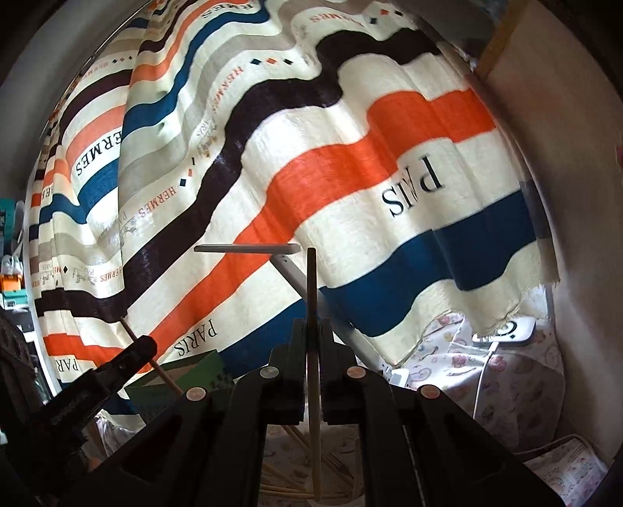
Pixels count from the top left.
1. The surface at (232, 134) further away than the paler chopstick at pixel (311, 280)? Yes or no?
yes
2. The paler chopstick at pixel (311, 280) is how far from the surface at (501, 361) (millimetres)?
279 mm
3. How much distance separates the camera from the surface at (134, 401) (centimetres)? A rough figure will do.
29 cm
